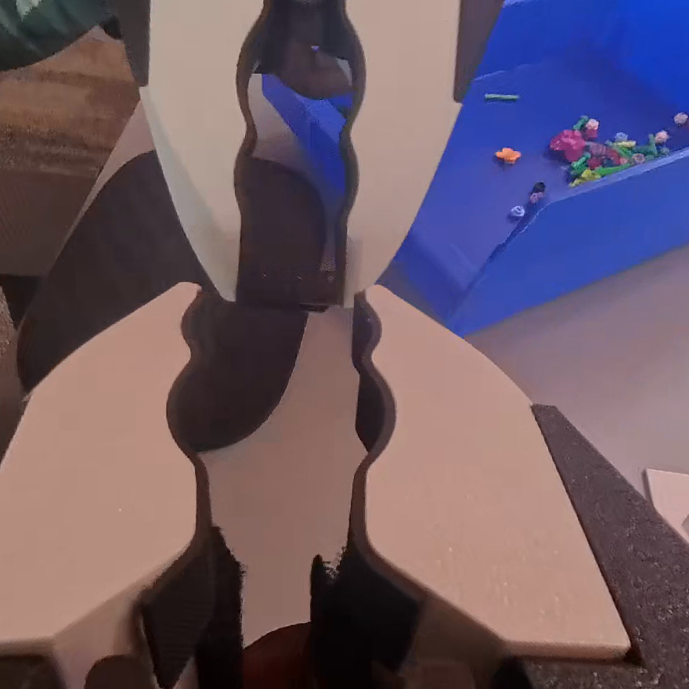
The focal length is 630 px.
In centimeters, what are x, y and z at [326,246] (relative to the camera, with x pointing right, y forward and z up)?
(-1.2, 34.6, 5.4)

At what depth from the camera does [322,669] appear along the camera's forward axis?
0.728 ft

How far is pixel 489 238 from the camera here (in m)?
0.36

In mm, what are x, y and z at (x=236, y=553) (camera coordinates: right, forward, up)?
(-44, 246, -82)

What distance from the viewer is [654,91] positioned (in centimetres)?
47.0

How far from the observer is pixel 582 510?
0.266ft

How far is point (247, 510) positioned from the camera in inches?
10.12

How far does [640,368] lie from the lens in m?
0.33

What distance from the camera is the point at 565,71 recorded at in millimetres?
475

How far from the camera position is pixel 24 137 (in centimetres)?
143.7

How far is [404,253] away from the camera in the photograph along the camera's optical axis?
318 millimetres
